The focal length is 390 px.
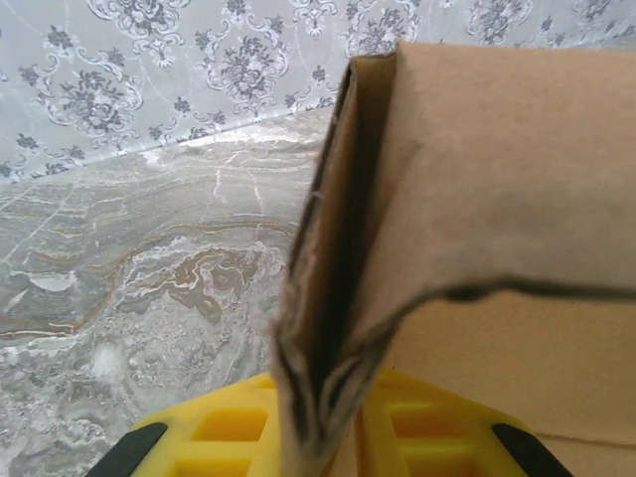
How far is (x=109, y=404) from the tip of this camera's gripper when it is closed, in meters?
0.146

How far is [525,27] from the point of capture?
0.364 metres

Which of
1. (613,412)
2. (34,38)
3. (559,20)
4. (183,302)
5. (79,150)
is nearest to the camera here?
(613,412)

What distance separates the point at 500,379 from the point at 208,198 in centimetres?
20.5

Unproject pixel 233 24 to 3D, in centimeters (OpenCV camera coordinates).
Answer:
(-6.4, -15.4, 27.7)

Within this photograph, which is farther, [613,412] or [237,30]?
[237,30]

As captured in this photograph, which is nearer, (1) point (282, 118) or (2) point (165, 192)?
(2) point (165, 192)

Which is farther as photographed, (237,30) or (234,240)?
(237,30)

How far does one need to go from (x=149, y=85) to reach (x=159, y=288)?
0.160 meters

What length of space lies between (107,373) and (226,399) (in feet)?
0.515

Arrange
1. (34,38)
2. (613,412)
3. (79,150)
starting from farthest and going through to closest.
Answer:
(79,150), (34,38), (613,412)

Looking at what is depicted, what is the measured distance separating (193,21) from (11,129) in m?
0.153

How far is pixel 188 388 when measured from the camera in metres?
0.189

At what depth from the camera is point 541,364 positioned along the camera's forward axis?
180 mm

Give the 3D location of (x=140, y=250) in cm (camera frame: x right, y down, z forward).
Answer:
(-11.3, 0.7, 24.1)

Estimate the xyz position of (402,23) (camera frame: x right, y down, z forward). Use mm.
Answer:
(66, -178, 320)

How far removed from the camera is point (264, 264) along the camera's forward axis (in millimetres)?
231

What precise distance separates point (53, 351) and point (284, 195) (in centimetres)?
15.9

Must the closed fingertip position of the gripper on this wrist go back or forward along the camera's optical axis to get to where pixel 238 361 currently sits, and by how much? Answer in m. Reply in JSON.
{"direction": "forward", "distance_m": 0.103}

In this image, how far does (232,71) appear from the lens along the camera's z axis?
30.1 cm

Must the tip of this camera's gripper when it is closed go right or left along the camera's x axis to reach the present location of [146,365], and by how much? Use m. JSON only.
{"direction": "left", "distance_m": 0.091}

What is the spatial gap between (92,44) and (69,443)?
0.784 feet

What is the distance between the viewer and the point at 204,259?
235mm

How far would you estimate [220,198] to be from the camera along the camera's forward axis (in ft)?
0.874

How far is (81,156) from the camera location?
311mm

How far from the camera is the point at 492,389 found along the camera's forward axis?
6.94 inches

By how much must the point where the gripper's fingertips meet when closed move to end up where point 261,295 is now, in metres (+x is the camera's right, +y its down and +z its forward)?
(-0.035, -0.003, 0.126)
